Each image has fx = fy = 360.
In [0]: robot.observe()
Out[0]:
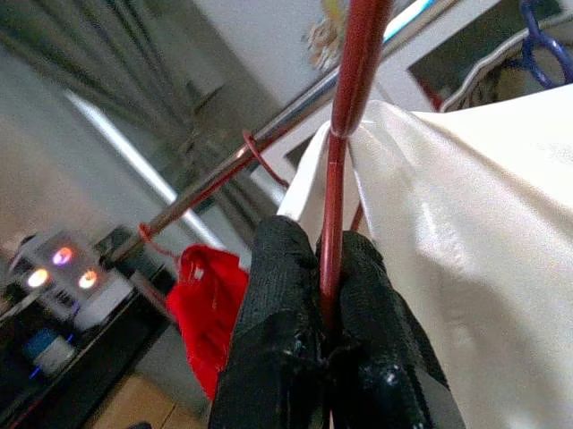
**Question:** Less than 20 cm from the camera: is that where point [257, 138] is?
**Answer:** no

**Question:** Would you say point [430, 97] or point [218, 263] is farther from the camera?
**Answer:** point [430, 97]

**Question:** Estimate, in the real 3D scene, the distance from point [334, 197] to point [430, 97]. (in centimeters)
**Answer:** 79.4

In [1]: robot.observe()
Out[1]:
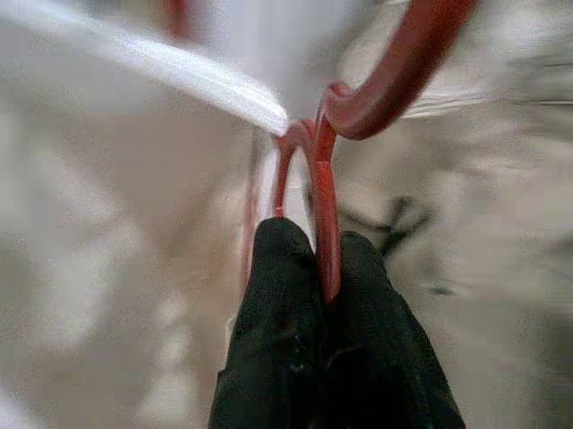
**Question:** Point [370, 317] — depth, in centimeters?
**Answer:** 6.2

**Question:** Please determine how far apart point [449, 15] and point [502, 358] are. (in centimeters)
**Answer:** 101.0

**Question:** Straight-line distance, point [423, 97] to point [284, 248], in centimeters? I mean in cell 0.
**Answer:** 80.1

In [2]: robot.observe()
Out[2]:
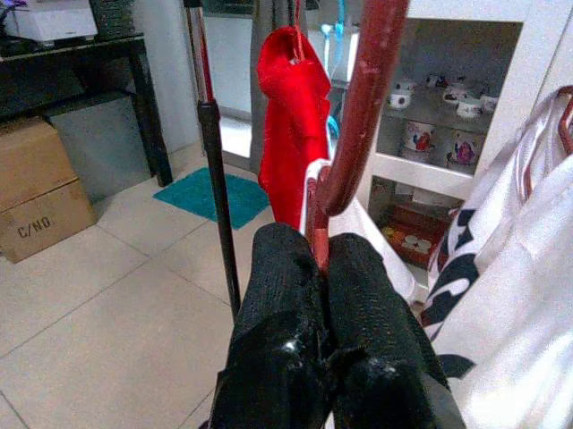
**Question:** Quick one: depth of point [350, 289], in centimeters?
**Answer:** 6.8

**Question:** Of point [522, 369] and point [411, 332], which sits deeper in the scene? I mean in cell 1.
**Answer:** point [522, 369]

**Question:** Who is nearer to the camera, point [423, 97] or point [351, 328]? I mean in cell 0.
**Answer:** point [351, 328]

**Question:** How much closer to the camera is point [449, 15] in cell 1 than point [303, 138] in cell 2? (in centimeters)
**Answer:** 22.0

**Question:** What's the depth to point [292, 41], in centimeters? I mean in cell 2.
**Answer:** 43.1

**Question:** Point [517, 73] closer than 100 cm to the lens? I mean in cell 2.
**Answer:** yes

